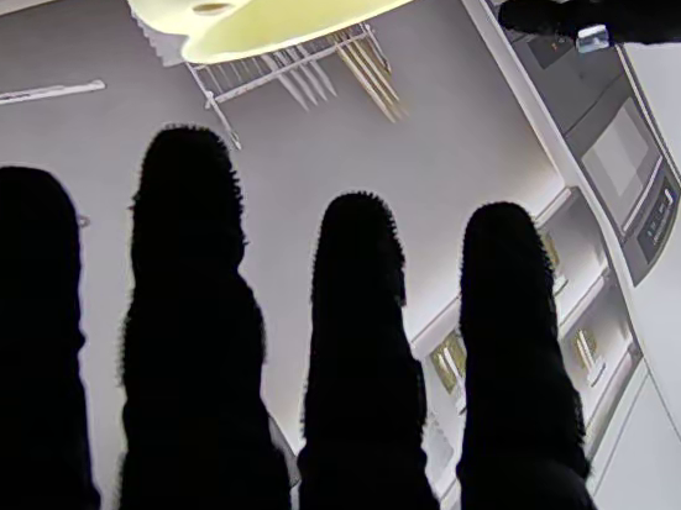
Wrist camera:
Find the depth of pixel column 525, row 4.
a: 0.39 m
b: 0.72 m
a
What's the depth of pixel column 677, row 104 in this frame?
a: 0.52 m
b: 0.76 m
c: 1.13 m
c
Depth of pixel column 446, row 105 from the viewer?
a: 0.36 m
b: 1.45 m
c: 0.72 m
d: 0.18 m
c
